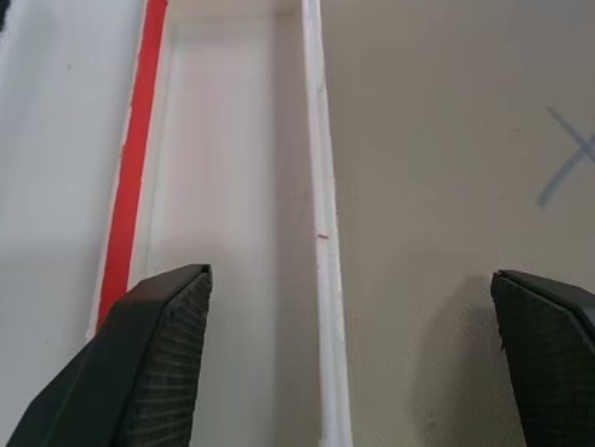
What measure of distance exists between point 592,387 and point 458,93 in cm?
7.8

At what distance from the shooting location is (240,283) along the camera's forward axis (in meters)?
0.110

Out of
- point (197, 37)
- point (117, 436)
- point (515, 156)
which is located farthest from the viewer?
point (197, 37)

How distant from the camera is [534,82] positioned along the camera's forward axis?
0.126 meters

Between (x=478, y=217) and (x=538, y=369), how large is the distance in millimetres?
36

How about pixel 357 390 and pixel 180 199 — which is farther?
pixel 180 199

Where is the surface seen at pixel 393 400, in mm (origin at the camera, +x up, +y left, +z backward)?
(-30, -16, -94)

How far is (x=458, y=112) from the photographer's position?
124 mm

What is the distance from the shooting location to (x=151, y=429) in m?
0.067

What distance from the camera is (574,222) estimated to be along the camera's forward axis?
0.108m

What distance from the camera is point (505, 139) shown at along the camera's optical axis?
4.70 inches

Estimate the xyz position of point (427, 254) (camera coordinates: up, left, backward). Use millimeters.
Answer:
(-6, -25, -108)

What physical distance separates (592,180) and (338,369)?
6.9cm

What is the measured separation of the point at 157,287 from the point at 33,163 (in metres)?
0.063

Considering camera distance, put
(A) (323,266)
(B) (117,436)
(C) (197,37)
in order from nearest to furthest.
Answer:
1. (B) (117,436)
2. (A) (323,266)
3. (C) (197,37)

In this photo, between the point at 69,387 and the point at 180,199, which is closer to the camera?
the point at 69,387

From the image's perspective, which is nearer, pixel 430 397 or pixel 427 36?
pixel 430 397

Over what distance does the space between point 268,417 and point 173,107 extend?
0.252ft

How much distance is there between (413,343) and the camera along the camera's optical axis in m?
0.099

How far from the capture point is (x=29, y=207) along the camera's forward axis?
123mm

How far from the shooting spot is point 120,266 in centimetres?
10.7

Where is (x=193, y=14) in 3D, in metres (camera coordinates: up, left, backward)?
(0.054, 0.027, -0.148)

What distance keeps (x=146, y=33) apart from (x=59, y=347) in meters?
0.074
